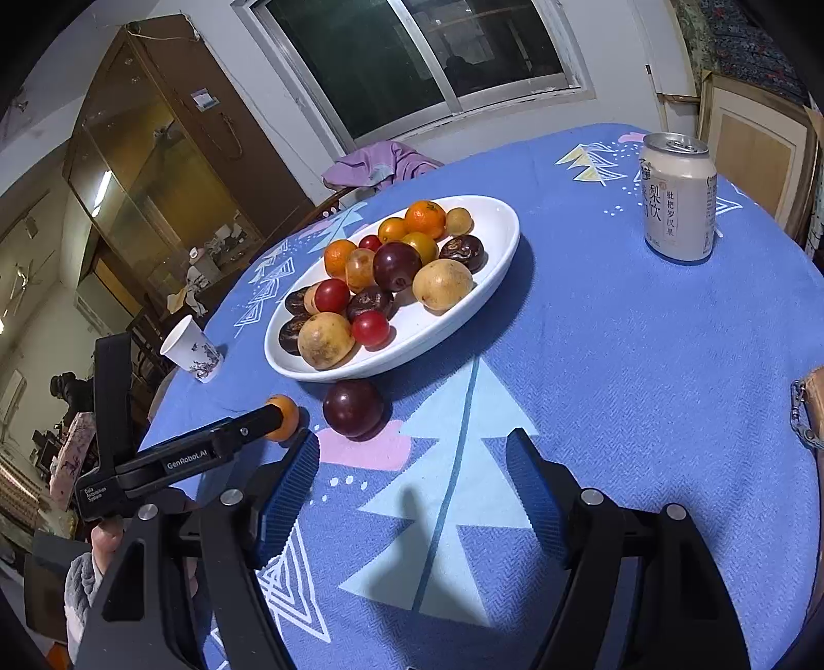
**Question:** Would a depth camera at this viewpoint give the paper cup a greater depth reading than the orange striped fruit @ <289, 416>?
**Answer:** Yes.

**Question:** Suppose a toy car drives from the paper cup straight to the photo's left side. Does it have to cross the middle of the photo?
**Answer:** No.

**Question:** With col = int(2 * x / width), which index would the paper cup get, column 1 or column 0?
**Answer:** Column 0.

